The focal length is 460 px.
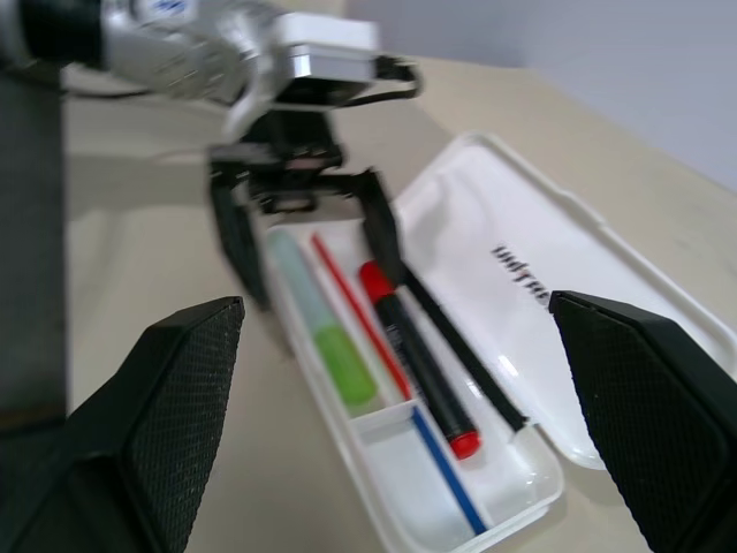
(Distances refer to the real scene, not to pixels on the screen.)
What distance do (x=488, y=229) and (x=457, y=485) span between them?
15.5cm

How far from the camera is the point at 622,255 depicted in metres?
0.238

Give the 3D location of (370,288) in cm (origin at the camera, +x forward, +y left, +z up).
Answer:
(26.4, -0.5, -0.7)

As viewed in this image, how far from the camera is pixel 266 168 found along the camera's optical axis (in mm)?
240

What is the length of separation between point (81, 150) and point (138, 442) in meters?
0.346

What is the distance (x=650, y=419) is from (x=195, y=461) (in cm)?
7.1

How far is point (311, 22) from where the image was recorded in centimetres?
18.5

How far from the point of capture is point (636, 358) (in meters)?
0.071

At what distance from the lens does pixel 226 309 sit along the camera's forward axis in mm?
92

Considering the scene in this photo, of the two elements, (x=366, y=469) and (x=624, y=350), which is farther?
(x=366, y=469)

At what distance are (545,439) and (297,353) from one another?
0.136 m

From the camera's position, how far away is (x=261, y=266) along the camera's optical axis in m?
0.233

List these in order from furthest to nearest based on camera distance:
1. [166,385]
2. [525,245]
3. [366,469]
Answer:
1. [525,245]
2. [366,469]
3. [166,385]

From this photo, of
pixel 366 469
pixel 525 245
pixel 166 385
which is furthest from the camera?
pixel 525 245

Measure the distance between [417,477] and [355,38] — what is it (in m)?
0.195

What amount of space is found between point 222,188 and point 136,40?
97 mm

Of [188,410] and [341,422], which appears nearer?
[188,410]

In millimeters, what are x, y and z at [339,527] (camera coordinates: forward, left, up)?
(183, 9, -102)

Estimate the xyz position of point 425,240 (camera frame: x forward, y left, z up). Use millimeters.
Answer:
(310, -43, 24)

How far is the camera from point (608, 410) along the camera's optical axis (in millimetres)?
79

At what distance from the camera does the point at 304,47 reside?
183mm

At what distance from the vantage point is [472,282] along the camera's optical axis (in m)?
0.284
